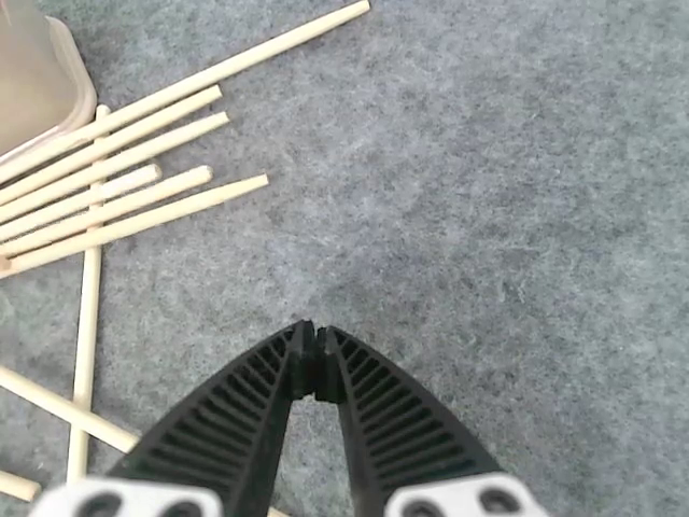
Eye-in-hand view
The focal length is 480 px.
(1) Depth to the point at (x=52, y=149), please. [centimeters] Roughly is fine. Spell it out.
Solution: nineteen centimetres
(2) Depth of the point at (x=40, y=259) from the viewer in centimeters? Roughly is fine. Spell it out.
Solution: nineteen centimetres
(3) By what amount is the point at (x=155, y=298) deeper than the point at (x=167, y=461) in centimeters? Roughly is fine. Spell it out.
Solution: ten centimetres
(4) Camera-to-point at (x=174, y=19) range in centimeters? Roughly is fine. Spell it out.
Solution: twenty-two centimetres
(5) What's the camera depth reading for the point at (x=136, y=470) in centimeters? Roughly is fine. Spell it out.
Solution: eight centimetres
(6) Tell me how far into the scene the point at (x=351, y=220) sits, measured from the camera. [centimeters] Roughly is fine. Spell it out.
Solution: seventeen centimetres
(7) If you stretched a string from the point at (x=155, y=298) straight to the point at (x=167, y=461), how long would it be in centimeters? Roughly is fine. Spell it out.
Solution: eleven centimetres
